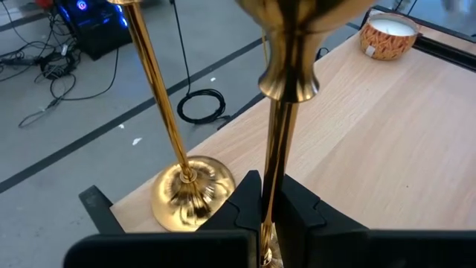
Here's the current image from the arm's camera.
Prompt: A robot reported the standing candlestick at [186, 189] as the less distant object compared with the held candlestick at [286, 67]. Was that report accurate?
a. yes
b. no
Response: b

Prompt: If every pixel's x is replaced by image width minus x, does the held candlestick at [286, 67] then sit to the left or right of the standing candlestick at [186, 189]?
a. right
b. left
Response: b

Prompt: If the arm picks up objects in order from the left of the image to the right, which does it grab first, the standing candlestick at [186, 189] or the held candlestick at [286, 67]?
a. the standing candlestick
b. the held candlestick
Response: a

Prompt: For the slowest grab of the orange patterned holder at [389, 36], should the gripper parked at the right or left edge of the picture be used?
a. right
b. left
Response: b

